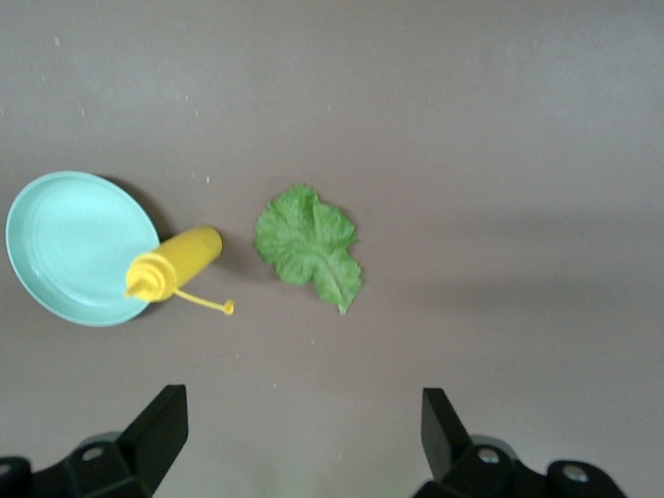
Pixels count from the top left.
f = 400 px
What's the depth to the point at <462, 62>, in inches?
Around 17.2 in
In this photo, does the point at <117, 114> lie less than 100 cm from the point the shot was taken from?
Yep
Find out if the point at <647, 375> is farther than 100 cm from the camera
Nope
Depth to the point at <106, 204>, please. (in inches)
Around 19.6 in
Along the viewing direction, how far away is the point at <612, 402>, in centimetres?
Around 53.6 cm
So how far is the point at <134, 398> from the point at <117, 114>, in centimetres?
Around 39.6 cm
